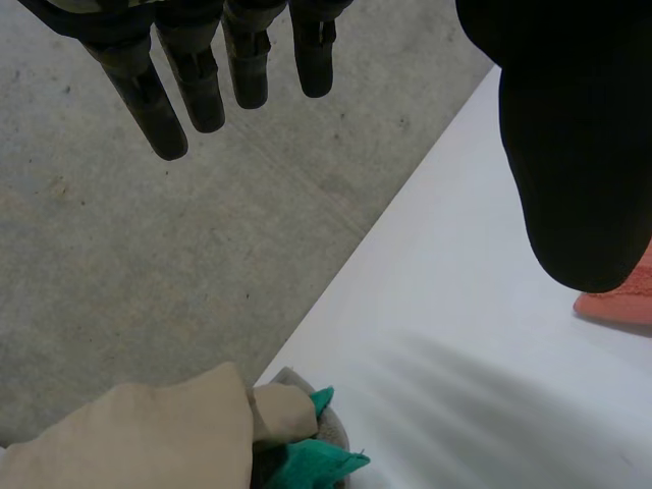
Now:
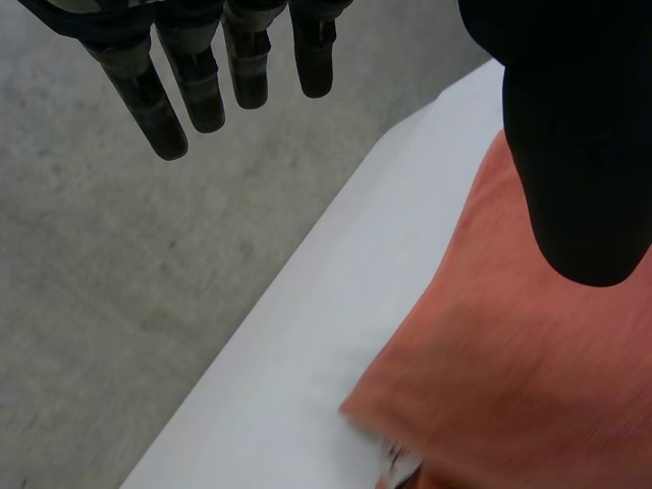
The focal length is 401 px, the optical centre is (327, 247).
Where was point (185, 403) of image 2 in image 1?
[357, 252]
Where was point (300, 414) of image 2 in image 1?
[500, 230]
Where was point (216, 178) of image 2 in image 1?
[378, 53]
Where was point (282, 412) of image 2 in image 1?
[479, 232]
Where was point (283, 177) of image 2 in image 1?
[439, 52]
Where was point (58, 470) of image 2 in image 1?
[268, 290]
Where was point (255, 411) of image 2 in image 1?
[445, 239]
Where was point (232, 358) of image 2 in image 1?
[400, 214]
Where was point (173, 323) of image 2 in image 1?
[345, 186]
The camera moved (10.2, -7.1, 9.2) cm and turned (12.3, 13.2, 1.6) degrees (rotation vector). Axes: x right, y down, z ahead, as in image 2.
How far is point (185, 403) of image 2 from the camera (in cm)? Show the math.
In image 1: (357, 252)
Lens distortion: small
Without the rotation = (357, 252) rotated by (-12.3, -13.2, -1.6) degrees = (265, 341)
Shift in x = 265 - 185 = 80 px
Pixels from centre = 265 - 327 = -62 px
Depth = (focal length * move right - pixels from centre * move ahead) / shift = (401 * 10.2 - (-62) * 9.2) / 80 = (4090.2 - (-570.4)) / 80 = 4660.6 / 80 = 58.3 cm
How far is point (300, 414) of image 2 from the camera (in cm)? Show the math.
In image 1: (500, 230)
Lens distortion: small
Without the rotation = (500, 230) rotated by (-12.3, -13.2, -1.6) degrees = (401, 312)
Shift in y = 312 - 414 = -102 px
Pixels from centre = 312 - 247 = 65 px
Depth = (focal length * move down - pixels from centre * move ahead) / shift = (401 * (-7.1) - 65 * 9.2) / (-102) = (-2847.1 - 598) / (-102) = -3445.1 / (-102) = 33.8 cm
